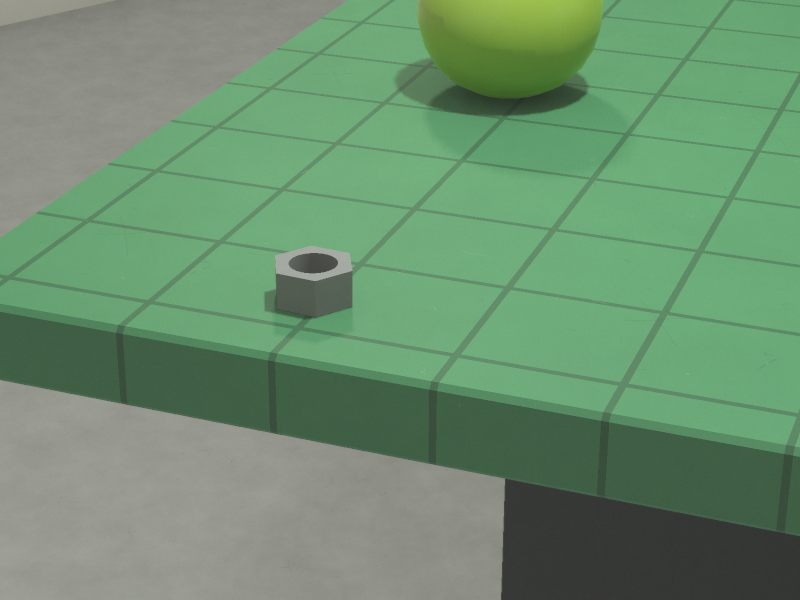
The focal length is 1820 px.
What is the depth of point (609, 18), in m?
0.929
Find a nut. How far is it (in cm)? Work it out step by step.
Location: (313, 281)
Opposite edges: (276, 283), (352, 280)
Size in pixels = sqrt((352 - 276)^2 + (283 - 280)^2) = 76 px
Actual size ≈ 2.6 cm
Depth = focal length * actual size / size in pixels = 1820 * 2.6 / 76 = 62.3 cm
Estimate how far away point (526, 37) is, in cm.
77.2
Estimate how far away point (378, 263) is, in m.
0.652
